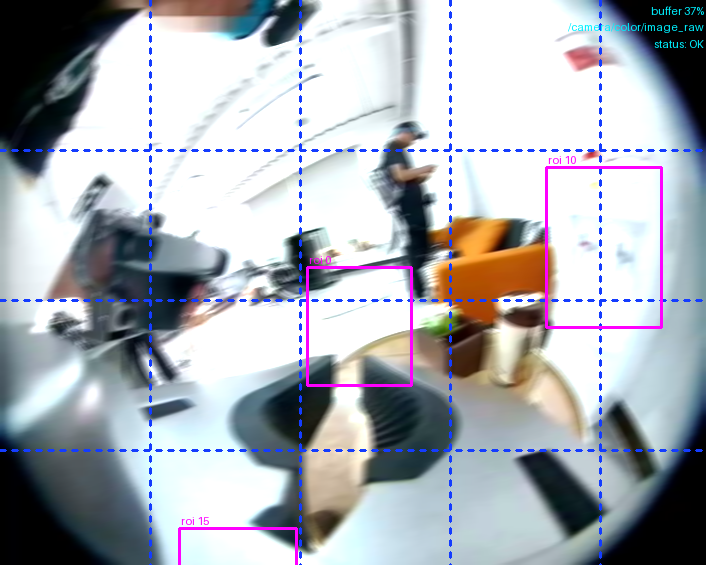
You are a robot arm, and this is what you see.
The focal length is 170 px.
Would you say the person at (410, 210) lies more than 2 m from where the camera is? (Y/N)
N
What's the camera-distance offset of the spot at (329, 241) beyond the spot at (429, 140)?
1.6 m farther.
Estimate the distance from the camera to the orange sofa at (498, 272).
Roughly 0.7 m.
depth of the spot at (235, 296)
Roughly 4.0 m.
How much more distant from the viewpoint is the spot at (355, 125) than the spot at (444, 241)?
Around 1.0 m, I think.
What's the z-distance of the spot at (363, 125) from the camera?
I'd estimate 2.6 m.
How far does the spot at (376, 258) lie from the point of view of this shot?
About 3.4 m.
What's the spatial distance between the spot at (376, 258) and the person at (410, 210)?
Looks like 2.1 m.
